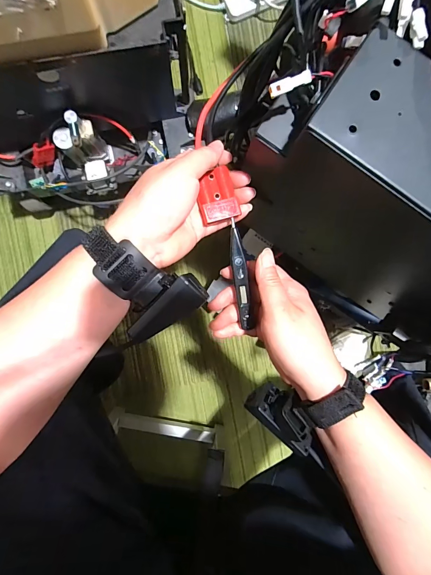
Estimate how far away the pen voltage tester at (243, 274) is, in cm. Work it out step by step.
Edge pixels: (232, 218), (248, 330)
Physical span ≈ 10.8 cm
Apparent span = √((248 − 232)² + (330 − 218)²) = 113 px
Focal length ≈ 310 px
Distance = focal length × physical span ÷ apparent span = 310 × 10.8 ÷ 113 = 29.6 cm
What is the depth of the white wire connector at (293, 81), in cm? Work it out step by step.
Edge pixels: (268, 92), (311, 74)
Physical span ≈ 3.0 cm
Apparent span = √((311 − 268)² + (92 − 74)²) = 47 px
Distance = focal length × physical span ÷ apparent span = 310 × 3.0 ÷ 47 = 19.8 cm
